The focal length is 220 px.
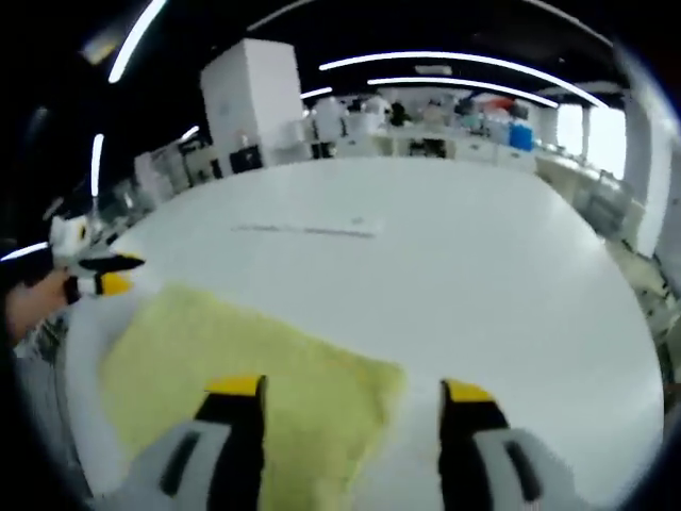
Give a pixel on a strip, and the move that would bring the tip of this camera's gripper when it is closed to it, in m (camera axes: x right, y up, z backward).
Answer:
(309,228), offset (-0.073, 0.127, -0.220)

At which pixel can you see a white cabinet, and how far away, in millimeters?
[249, 106], 1911 millimeters

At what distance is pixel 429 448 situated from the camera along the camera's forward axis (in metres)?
0.099

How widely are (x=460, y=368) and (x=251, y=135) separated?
2906 mm

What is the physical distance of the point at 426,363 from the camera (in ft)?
0.489

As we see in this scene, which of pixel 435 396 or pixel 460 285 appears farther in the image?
pixel 460 285

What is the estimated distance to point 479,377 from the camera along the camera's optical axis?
129 millimetres

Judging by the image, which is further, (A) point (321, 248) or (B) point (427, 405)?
(A) point (321, 248)

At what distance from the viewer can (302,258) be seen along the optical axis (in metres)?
0.284

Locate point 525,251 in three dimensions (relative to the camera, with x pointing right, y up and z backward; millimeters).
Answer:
(234, 29, -228)

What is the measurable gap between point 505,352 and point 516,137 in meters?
2.209

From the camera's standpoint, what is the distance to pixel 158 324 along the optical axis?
0.670 ft

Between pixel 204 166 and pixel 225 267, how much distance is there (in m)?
5.509

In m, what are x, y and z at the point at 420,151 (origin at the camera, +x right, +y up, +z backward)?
(1.322, 2.218, -3.483)

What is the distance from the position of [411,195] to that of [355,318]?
0.312 m

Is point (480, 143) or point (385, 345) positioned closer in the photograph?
point (385, 345)

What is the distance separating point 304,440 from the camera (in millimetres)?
112

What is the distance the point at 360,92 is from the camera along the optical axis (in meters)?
4.161

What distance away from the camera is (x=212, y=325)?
0.655 ft
